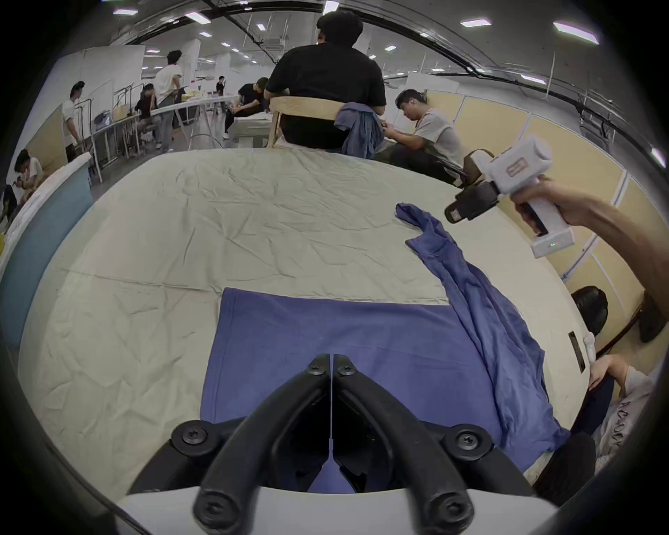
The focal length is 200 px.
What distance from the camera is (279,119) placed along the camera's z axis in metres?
0.81

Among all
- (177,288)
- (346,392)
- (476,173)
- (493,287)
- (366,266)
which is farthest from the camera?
(476,173)

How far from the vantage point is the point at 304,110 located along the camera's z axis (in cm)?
67.5

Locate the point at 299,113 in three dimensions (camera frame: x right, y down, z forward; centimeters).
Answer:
(-15.3, -68.5, 68.8)

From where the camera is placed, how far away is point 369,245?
1.170ft

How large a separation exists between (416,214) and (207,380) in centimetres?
50.0

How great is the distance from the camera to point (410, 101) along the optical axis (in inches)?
41.58

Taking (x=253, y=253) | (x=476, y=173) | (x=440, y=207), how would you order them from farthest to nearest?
1. (x=476, y=173)
2. (x=440, y=207)
3. (x=253, y=253)

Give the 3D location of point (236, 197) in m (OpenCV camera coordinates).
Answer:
(-0.213, -0.155, 0.380)

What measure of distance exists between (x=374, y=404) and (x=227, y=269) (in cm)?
25.9

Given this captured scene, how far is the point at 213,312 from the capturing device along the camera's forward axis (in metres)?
0.21

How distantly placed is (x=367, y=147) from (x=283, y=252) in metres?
0.84

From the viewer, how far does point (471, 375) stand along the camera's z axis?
214 millimetres

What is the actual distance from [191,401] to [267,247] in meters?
0.24

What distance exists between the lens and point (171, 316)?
0.19 metres

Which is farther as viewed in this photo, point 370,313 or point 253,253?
point 253,253

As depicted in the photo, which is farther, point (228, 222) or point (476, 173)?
point (476, 173)

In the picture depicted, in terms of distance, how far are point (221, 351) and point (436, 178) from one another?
5.056ft

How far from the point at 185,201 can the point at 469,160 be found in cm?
185.6

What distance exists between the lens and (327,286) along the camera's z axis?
0.27m

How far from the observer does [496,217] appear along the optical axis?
2.548 feet

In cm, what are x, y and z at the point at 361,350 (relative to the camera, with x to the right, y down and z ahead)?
(3.1, 9.5, 21.7)

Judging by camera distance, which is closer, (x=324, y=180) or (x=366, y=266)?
(x=366, y=266)
